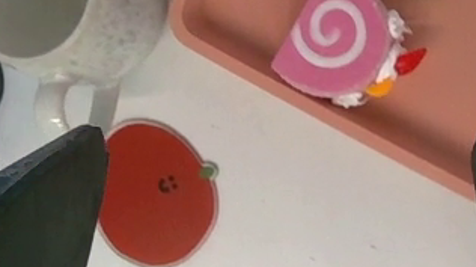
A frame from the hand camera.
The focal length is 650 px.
For a narrow frame that holds only half the photo, right or left, which half should go in so the red coaster near (157, 192) is included?
Options: left | right
Answer: left
Would the NumPy slice img[:, :img.shape[1] // 2] include the roll?
Options: no | yes
Answer: no
If someone looks at this photo as it is, which side, left or right, should they search for the roll?
Options: right | left
Answer: right
